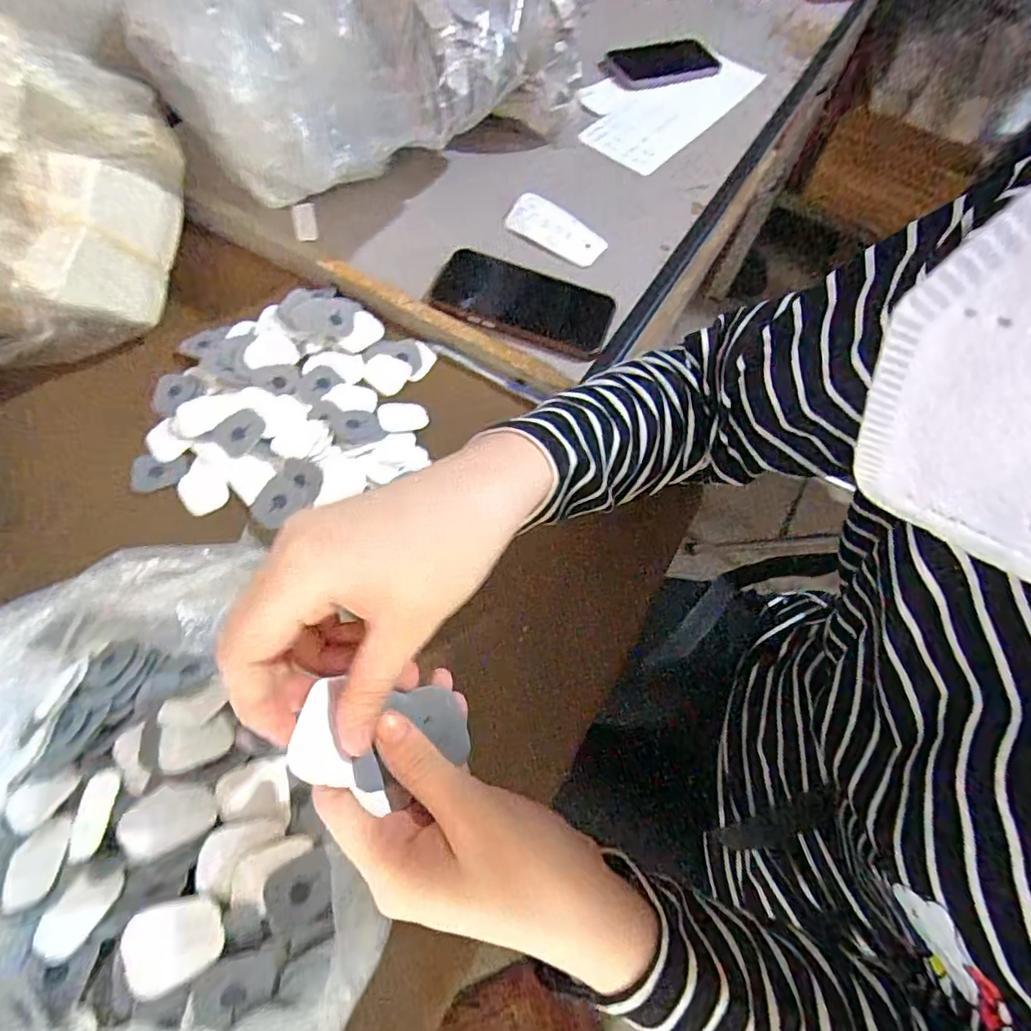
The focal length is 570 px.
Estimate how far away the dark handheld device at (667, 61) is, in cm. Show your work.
Endpoints: (602, 72), (713, 55)
Real span ~ 14.6 cm
Apparent span = sqrt((713 - 602)**2 + (72 - 55)**2) = 112 px
Depth = focal length * real span / apparent span = 570 * 14.6 / 112 = 74.3 cm
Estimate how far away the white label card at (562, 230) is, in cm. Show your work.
Endpoints: (511, 207), (600, 255)
Real span ~ 10.3 cm
Apparent span = sqrt((600 - 511)**2 + (255 - 207)**2) = 101 px
Depth = focal length * real span / apparent span = 570 * 10.3 / 101 = 58.1 cm
